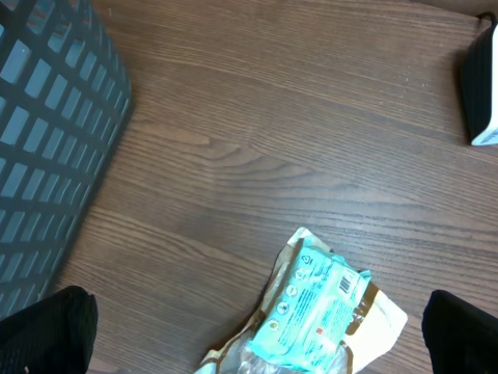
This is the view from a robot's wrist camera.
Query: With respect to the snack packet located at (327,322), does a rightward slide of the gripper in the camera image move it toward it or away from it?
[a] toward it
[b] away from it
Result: a
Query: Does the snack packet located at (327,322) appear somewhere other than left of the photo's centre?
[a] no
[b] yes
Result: b
